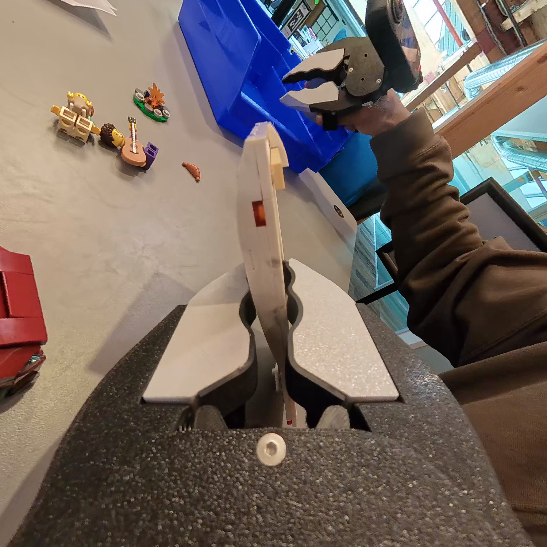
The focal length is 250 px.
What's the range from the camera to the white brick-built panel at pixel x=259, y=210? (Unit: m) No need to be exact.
Close to 0.08 m.

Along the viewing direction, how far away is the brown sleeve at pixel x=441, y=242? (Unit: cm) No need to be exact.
Roughly 37 cm.

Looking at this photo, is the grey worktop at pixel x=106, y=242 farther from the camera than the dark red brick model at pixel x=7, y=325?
yes

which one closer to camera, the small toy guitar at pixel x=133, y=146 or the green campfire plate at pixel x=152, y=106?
It looks like the small toy guitar is nearer.

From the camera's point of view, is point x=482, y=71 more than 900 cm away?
no

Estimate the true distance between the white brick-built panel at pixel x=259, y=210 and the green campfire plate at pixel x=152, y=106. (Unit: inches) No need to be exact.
9 in or so.

